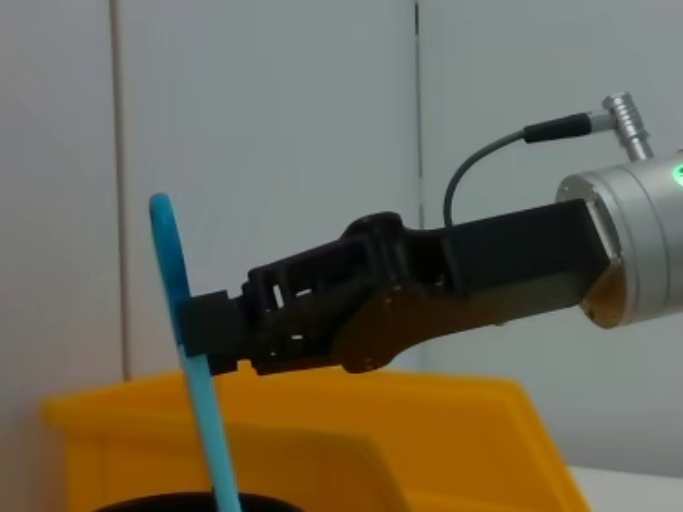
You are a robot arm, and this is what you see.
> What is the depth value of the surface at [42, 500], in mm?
roughly 543 millimetres
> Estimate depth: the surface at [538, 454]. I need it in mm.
roughly 534 millimetres
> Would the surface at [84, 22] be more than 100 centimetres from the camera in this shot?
no
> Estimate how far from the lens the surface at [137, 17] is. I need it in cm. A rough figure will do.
roughly 60 centimetres
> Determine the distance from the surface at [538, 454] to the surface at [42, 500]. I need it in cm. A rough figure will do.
roughly 24 centimetres
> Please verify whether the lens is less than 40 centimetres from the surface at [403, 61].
no
